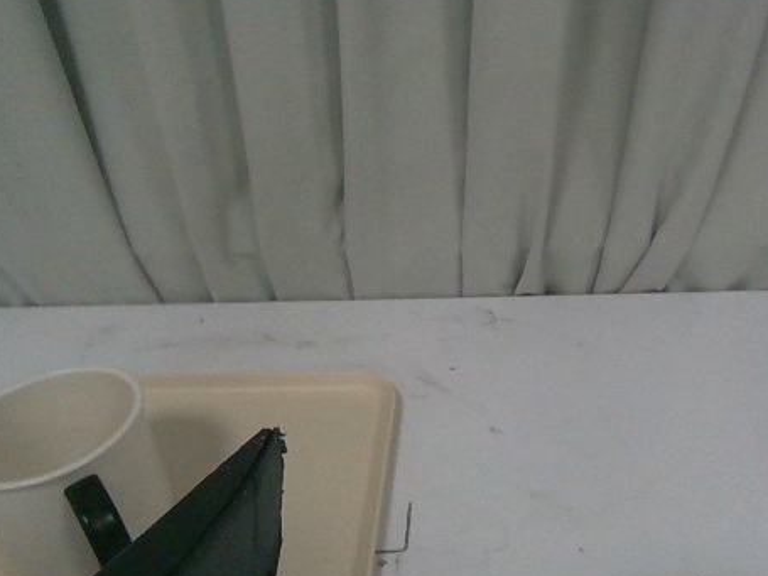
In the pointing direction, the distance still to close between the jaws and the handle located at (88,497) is 0.150m.
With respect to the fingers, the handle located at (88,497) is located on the left.
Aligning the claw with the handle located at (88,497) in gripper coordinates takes 0.196m to the left and 0.182m down.
